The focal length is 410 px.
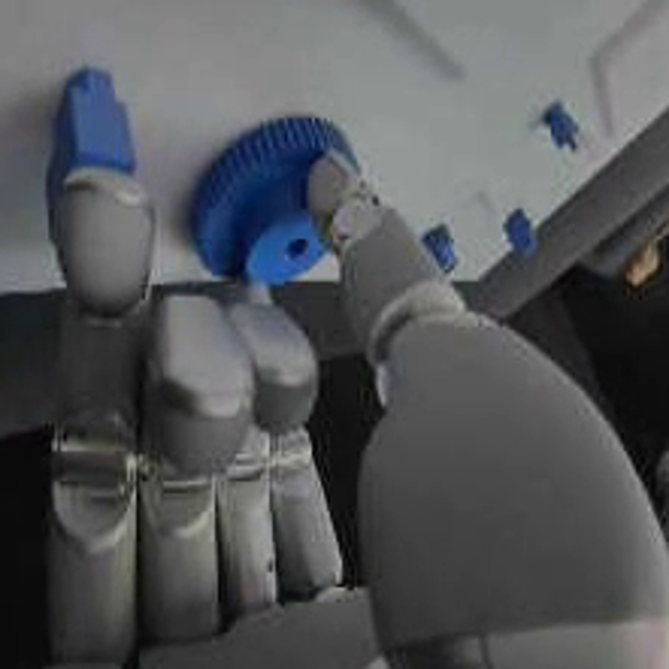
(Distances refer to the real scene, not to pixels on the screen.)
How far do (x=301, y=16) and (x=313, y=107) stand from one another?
30mm

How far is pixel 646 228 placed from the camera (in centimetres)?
123.7

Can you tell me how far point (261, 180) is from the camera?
0.118 meters

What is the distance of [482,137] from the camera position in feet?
0.564

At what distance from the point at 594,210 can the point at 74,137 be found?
509mm

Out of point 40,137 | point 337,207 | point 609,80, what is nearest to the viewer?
point 40,137

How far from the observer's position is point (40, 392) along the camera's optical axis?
0.168 m

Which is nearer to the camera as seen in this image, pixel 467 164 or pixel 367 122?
pixel 367 122

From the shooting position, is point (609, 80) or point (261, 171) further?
point (609, 80)

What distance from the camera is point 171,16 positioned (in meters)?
0.074

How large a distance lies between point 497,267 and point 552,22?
0.303 m

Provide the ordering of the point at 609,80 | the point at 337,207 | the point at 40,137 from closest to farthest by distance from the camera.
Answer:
the point at 40,137 → the point at 337,207 → the point at 609,80

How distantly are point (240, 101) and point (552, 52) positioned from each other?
0.126m

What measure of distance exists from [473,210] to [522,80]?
3.64 inches

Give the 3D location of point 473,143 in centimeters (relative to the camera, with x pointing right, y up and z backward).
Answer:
(6.3, 7.1, -17.3)

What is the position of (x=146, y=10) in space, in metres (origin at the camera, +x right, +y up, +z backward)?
(-0.039, 0.054, -0.070)

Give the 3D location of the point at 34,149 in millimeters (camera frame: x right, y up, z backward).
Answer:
(-72, 36, -79)

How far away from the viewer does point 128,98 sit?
0.084 meters

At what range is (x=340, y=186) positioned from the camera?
11.1 centimetres

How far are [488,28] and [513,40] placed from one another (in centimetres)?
1.7

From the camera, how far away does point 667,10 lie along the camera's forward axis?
0.130 m

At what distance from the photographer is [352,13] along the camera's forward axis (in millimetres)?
91

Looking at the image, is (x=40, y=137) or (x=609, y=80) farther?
(x=609, y=80)
